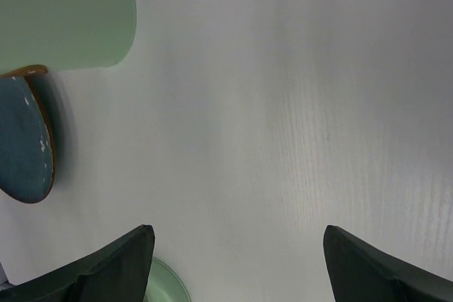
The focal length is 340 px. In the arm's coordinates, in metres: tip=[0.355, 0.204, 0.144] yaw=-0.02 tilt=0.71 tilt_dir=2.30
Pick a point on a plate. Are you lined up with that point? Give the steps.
Plate: at (8, 137)
Spot straight below the gripper: (326, 161)
Error right in the image ~ -0.434 m
Error up in the image ~ -0.024 m, ignoring height (the point only appears above the landing spot because of the viewpoint)
Image right, in the arm's axes = (cos(yaw), sin(yaw)) = (cos(-0.02), sin(-0.02)) = (1.000, -0.020)
Image up, in the arm's axes = (-sin(yaw), cos(yaw)) = (0.020, 1.000)
Move = error right * image right + error up * image up = -0.434 * (1.000, -0.020) + (-0.024) * (0.020, 1.000) = (-0.434, -0.015) m
Goal = tip + move = (0.355, 0.204) + (-0.434, -0.015) = (-0.079, 0.189) m
Distance to move = sqrt((-0.434)**2 + (-0.015)**2) = 0.434 m
Lined up (within 0.02 m)? 0.434 >= 0.02, so no
